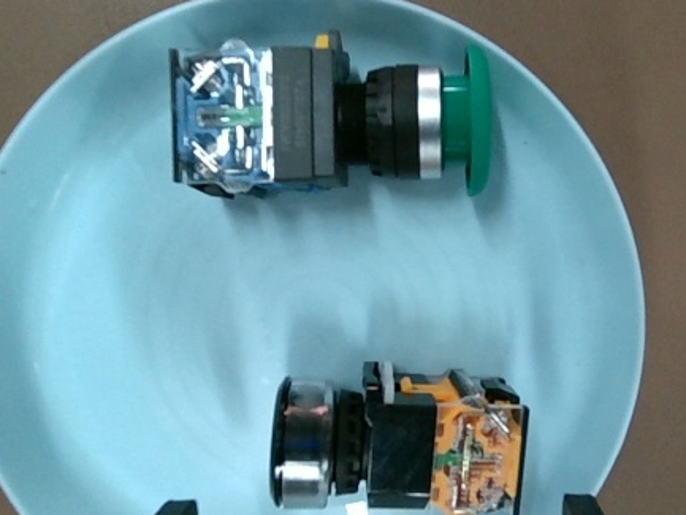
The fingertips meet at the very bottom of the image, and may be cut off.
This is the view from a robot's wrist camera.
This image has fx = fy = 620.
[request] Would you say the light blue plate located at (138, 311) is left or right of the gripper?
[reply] left
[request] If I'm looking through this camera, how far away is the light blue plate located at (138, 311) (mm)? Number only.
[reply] 179
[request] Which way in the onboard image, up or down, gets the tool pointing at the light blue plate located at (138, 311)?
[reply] up
